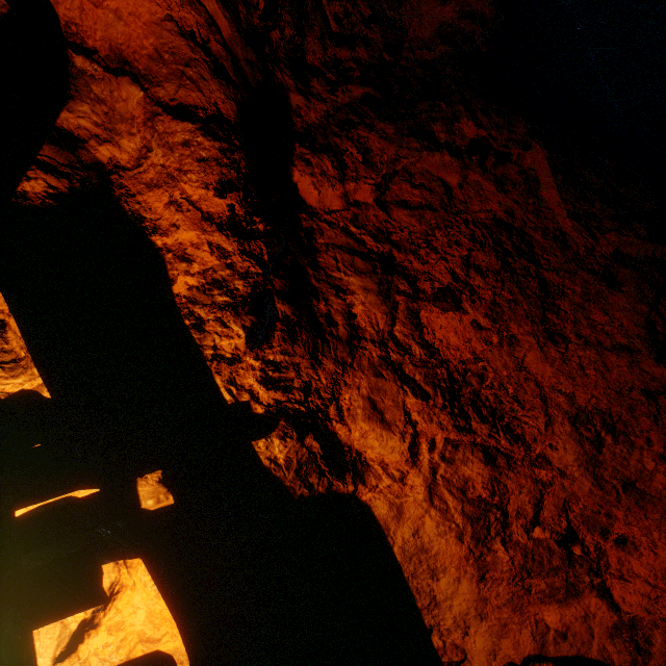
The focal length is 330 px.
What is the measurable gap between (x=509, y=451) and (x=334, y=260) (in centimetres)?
166

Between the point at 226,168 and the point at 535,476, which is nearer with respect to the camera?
the point at 226,168

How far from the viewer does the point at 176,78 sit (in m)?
1.78

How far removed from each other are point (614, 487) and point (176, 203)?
3.08 metres

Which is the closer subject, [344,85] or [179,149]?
[179,149]

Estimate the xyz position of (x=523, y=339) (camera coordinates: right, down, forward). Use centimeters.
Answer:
(126, 4, 220)

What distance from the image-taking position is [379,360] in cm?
217

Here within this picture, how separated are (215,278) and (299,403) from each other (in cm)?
88

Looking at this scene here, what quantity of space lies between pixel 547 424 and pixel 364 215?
1.81 metres

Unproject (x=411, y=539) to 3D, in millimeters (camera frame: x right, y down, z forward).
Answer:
(500, 1313, 2117)

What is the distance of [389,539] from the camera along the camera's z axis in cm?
215

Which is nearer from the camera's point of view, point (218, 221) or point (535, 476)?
point (218, 221)

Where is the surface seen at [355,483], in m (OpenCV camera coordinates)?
(0.14, 0.96, 2.13)

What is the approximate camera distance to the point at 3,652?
1.22 m

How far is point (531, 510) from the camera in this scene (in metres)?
2.02

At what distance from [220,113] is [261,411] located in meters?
1.72

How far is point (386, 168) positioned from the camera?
2334mm

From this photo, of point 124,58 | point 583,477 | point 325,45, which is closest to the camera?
point 124,58

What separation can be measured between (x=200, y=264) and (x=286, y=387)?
87 centimetres

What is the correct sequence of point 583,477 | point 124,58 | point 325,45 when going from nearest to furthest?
point 124,58, point 583,477, point 325,45

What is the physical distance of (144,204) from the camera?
199 cm

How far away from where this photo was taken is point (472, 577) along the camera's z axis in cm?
201

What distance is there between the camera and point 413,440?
7.09 ft
